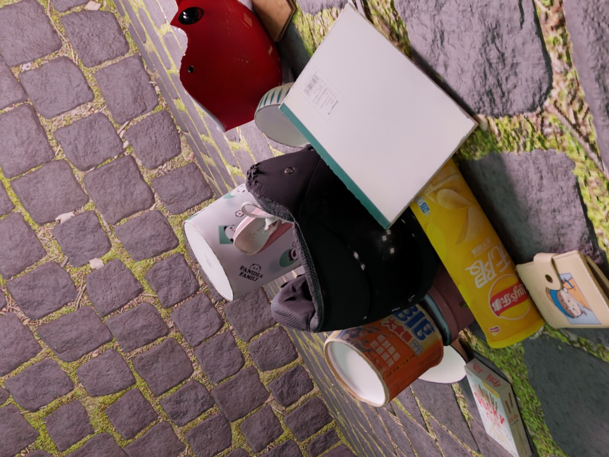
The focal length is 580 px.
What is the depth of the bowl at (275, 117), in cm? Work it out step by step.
Endpoints: (284, 83), (300, 147)
Real size ≈ 10.3 cm
Apparent size = √((300 − 284)² + (147 − 83)²) = 66 px
Distance from the camera = focal length × real size / apparent size = 580 × 10.3 / 66 = 90.5 cm
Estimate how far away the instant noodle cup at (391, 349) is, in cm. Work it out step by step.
Endpoints: (339, 382), (428, 313)
Real size ≈ 16.2 cm
Apparent size = √((428 − 339)² + (382 − 313)²) = 113 px
Distance from the camera = focal length × real size / apparent size = 580 × 16.2 / 113 = 83.2 cm
